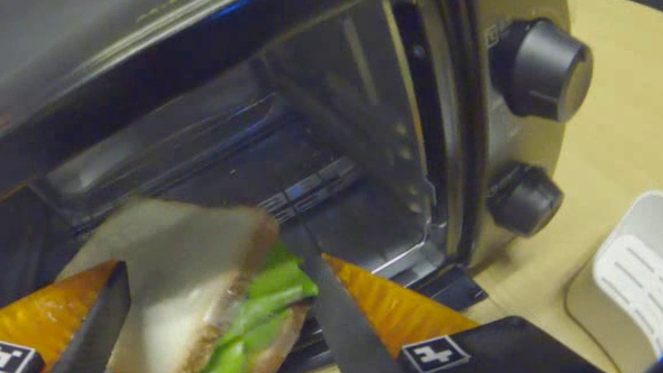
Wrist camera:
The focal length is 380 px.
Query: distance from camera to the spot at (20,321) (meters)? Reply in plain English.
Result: The photo places the spot at (20,321) at a depth of 0.074 m.
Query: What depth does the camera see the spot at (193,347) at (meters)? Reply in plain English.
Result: The z-distance from the camera to the spot at (193,347) is 0.119 m.
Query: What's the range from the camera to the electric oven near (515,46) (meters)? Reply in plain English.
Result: Relative to the camera, the electric oven near (515,46) sits at a depth of 0.085 m.
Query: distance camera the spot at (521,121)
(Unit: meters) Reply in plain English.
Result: The z-distance from the camera to the spot at (521,121) is 0.109 m.
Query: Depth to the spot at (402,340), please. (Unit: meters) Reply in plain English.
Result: From the lens, the spot at (402,340) is about 0.097 m away.
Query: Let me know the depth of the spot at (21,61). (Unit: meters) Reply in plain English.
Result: The distance from the camera to the spot at (21,61) comes out to 0.311 m.
